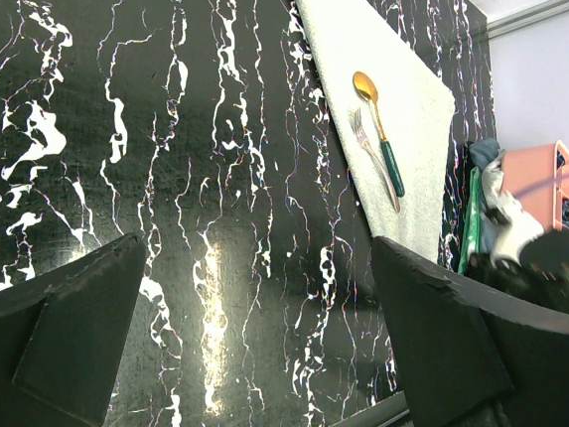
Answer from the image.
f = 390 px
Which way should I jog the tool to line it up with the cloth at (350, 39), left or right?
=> Right
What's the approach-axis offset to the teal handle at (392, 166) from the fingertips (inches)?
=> 11.7 inches
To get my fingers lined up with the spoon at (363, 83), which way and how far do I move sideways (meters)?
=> Right 0.133 meters
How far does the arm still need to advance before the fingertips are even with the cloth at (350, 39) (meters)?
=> 0.407 meters
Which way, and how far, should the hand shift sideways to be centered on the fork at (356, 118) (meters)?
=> Right 0.121 meters
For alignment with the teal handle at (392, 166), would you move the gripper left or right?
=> Right
